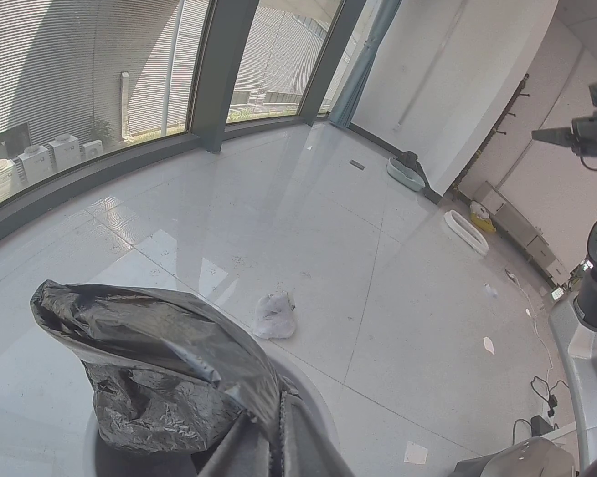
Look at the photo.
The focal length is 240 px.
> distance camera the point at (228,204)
Approximately 79.5 cm
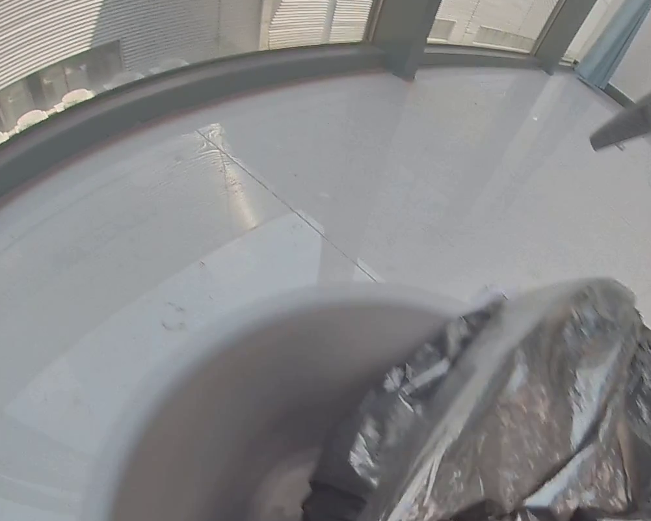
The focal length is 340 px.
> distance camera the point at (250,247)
Approximately 47.1 cm
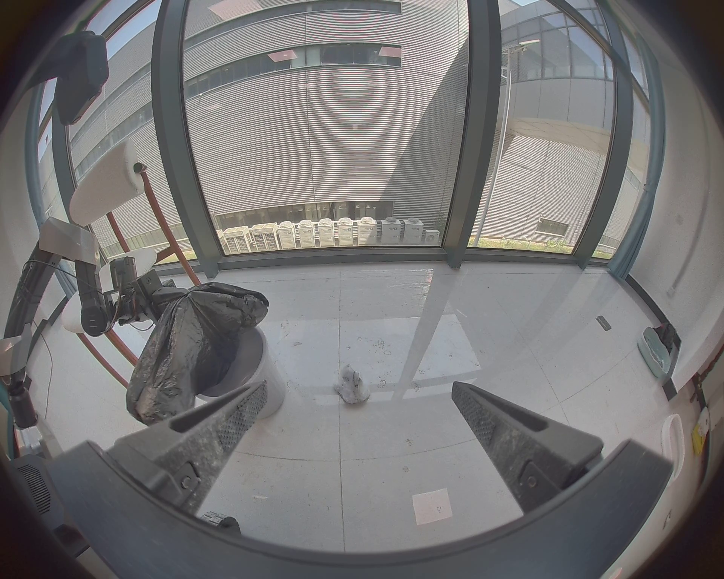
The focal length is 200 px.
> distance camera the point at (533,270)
Approximately 110.7 cm
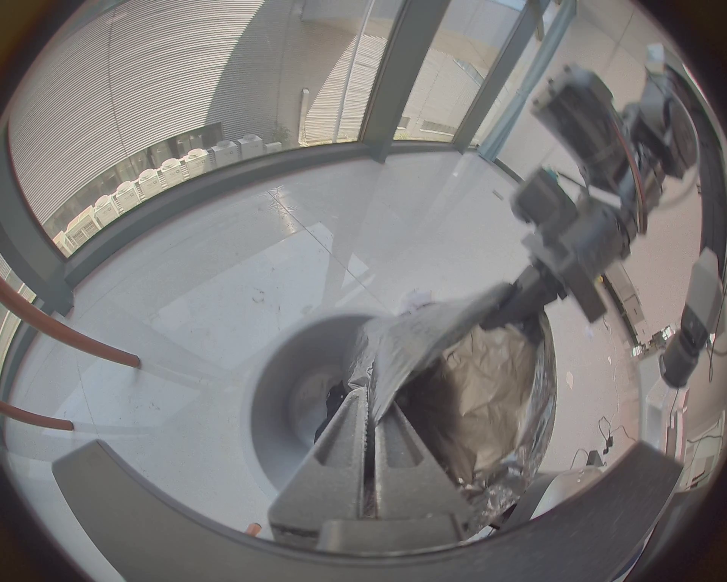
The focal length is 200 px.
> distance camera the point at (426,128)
Approximately 124.6 cm
